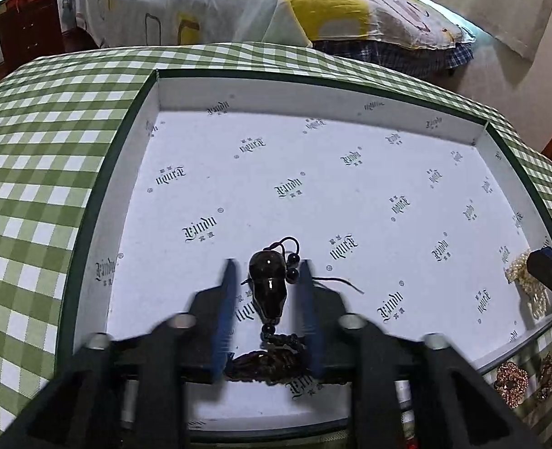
**Question:** The surface at x=349, y=172 or the surface at x=426, y=32: which one is farther away from the camera?
**Answer:** The surface at x=426, y=32.

**Question:** I want the one farther from the camera, the surface at x=284, y=339 or the surface at x=461, y=37.
**Answer:** The surface at x=461, y=37.

**Question:** What's the camera depth reading for the surface at x=240, y=296?
**Answer:** About 127 mm.

